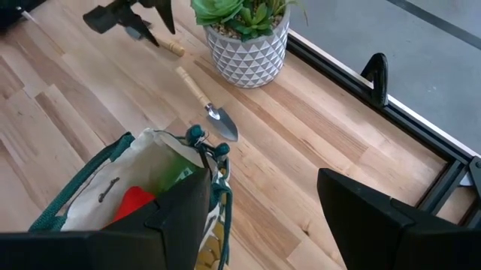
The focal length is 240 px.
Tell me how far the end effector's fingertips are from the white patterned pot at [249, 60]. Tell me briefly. Close to 28.2 centimetres.
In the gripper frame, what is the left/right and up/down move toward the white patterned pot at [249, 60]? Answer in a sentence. In the gripper's own frame, pointing the fingers straight at the white patterned pot at [249, 60] calls for a shift of 0.4 centimetres to the left and 3.3 centimetres up.
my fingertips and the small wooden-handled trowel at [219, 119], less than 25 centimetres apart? no
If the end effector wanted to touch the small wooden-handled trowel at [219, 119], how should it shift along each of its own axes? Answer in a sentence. Move the gripper 5.5 centimetres to the left, 6.8 centimetres down and 31.1 centimetres forward.
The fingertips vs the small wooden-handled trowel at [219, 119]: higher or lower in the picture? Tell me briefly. The fingertips are lower in the picture.
